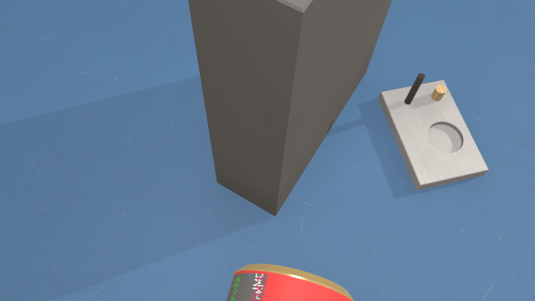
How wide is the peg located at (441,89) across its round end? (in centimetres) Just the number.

0.7

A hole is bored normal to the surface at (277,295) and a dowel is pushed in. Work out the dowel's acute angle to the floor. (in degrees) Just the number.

75

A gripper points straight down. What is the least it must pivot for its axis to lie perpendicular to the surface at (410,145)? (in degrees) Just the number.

0

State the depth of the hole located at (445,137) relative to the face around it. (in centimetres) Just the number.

0.4

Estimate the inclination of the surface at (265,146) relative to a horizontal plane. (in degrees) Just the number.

90

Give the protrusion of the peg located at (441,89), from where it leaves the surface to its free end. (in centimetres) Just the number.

1.0

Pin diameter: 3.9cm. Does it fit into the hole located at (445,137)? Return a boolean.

False

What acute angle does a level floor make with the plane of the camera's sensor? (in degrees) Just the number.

27

